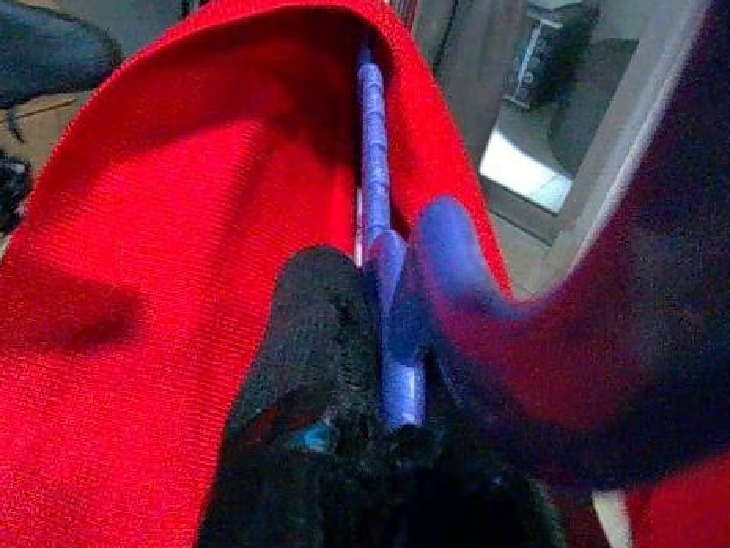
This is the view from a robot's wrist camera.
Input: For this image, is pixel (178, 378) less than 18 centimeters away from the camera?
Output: yes
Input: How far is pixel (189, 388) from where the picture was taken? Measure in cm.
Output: 11.6 centimeters
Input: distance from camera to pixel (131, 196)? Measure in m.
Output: 0.124 meters
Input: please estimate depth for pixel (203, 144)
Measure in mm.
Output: 131 millimeters
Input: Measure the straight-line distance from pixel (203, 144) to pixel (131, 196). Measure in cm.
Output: 1.9 centimeters
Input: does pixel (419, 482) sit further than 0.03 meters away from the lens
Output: yes
